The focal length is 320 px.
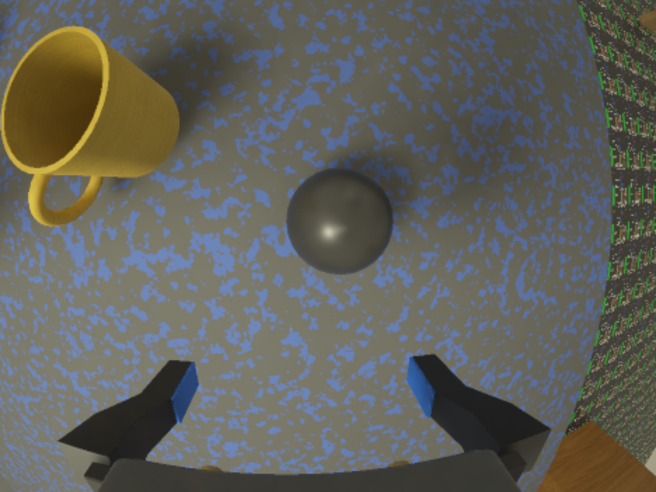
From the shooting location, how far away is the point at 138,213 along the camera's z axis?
210 millimetres

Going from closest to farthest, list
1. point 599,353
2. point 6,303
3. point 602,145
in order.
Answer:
point 6,303 → point 602,145 → point 599,353

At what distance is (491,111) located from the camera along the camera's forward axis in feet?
0.76

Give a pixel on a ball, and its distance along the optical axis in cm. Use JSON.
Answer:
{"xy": [339, 220], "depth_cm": 16.4}

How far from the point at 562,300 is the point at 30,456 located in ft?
2.35

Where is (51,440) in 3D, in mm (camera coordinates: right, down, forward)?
(-339, 247, 232)

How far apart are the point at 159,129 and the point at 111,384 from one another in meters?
0.23

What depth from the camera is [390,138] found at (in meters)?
0.23

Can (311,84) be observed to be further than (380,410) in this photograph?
No

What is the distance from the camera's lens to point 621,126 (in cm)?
97.8

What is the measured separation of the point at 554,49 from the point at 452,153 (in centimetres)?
19.3

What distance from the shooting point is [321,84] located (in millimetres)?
212

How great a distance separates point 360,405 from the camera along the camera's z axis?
26.4 centimetres

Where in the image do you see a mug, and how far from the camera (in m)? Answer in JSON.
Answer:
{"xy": [66, 108], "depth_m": 0.146}

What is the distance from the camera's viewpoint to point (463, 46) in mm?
219

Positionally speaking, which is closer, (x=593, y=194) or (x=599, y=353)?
(x=593, y=194)

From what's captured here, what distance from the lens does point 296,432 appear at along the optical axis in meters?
0.26

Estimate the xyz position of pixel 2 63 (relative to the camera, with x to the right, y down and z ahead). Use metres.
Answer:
(-0.324, -0.187, 0.156)

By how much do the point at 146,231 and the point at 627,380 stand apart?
2.59m
